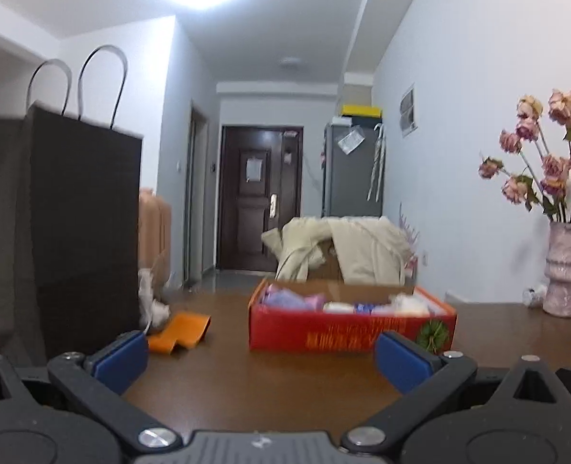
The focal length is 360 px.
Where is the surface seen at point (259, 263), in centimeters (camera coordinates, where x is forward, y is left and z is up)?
(506.2, 36.2, -44.3)

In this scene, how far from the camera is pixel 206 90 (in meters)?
4.154

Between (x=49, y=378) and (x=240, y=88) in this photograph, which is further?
(x=240, y=88)

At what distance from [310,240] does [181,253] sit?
2.559 metres

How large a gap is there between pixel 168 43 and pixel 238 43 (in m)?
0.890

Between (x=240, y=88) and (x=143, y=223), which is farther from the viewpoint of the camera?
(x=240, y=88)

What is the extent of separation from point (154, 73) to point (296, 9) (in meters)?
1.383

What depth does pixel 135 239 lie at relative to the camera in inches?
21.50

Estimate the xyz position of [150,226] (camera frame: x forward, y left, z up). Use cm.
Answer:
(72.8, 28.7, 1.4)

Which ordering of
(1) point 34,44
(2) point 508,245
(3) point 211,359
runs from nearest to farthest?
1. (3) point 211,359
2. (2) point 508,245
3. (1) point 34,44

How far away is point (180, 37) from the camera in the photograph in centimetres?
303.1

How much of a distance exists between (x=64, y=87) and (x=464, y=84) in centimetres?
339.6

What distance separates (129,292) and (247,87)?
471.2 centimetres

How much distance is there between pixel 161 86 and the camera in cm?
284.7

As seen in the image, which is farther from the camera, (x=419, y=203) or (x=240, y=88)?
(x=240, y=88)

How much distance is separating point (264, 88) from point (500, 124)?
4.016m

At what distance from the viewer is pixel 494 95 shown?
1229 millimetres

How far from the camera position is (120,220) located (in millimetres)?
498

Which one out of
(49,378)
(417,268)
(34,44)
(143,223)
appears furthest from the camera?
(34,44)

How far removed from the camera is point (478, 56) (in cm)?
131.8

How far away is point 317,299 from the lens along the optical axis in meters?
0.631

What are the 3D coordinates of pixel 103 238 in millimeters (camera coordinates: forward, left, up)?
(450, 251, -7)

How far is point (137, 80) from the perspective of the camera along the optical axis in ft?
9.317
